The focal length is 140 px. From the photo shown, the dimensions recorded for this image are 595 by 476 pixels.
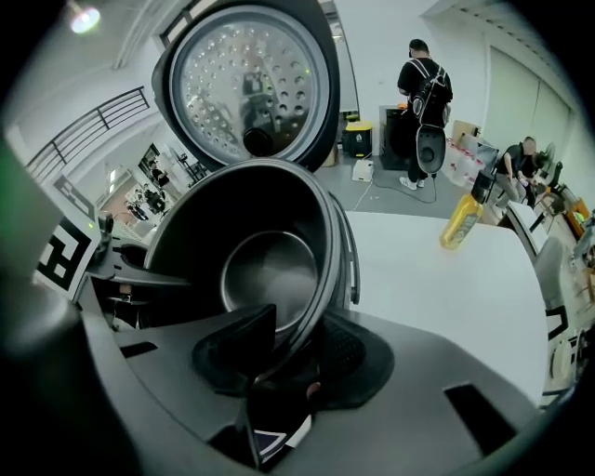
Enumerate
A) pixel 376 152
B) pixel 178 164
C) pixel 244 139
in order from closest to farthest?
pixel 244 139
pixel 376 152
pixel 178 164

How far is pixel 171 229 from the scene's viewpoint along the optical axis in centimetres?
14.5

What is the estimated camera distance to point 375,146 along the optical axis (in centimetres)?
194.3

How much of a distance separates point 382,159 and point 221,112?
2.425 m

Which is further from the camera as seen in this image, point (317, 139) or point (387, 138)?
point (387, 138)

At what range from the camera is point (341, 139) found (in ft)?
7.629

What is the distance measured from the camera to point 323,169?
2126 millimetres

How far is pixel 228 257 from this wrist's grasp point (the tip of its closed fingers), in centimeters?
12.1

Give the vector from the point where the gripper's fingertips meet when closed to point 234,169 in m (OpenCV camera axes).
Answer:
(-0.061, -0.128, 0.038)

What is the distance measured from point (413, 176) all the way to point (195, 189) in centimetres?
201.8

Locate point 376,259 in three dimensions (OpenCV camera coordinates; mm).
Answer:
(196, 58, 305)

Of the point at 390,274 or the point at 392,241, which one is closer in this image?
the point at 390,274

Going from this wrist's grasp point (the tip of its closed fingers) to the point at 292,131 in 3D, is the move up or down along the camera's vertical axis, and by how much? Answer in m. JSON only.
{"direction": "up", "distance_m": 0.193}

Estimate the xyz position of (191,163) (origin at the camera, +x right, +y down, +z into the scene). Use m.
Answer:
(-2.642, -1.862, 2.902)

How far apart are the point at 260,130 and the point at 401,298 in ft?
1.287

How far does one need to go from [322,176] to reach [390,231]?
1905 millimetres

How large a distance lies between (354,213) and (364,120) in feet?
8.473

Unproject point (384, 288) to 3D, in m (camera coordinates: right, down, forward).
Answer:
(0.191, 0.114, 0.260)

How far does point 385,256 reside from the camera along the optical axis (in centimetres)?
30.4

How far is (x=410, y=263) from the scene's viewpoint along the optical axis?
271 millimetres

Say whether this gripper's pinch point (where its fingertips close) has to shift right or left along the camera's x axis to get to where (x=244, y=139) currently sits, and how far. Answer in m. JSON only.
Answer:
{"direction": "left", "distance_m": 0.069}

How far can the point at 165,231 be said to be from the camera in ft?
0.465

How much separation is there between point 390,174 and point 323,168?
3.405 feet

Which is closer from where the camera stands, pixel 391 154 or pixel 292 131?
pixel 292 131

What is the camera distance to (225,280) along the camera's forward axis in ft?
0.600

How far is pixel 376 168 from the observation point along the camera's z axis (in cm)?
178.6

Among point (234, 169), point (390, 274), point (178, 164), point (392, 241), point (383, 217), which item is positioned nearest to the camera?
point (234, 169)
